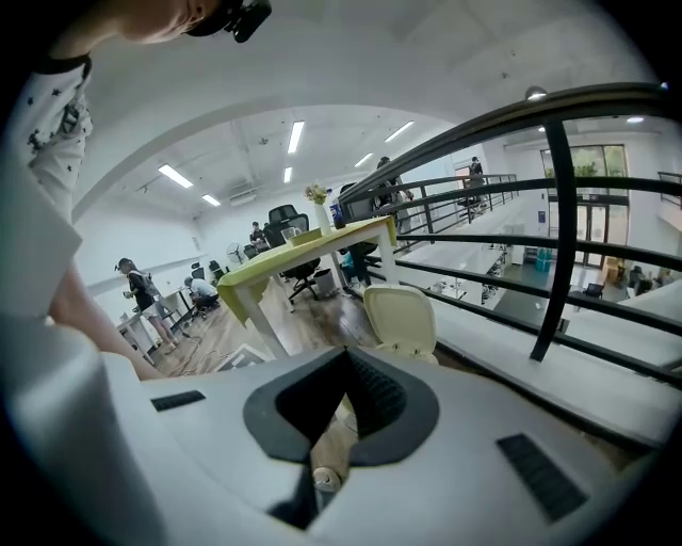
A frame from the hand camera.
Between the spot at pixel (475,199) and the raised lid located at (401,317), which is nearer the lens? Return JSON.
Answer:
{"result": "raised lid located at (401,317)"}
What is the distance between the spot at pixel (475,199) and the spot at pixel (320,285), measured point to point, in centimetres? Return JSON.
Answer:
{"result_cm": 358}
What depth would a depth sensor at the camera report for the spot at pixel (231,147), in centimetres? Return JSON.
Answer:
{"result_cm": 280}
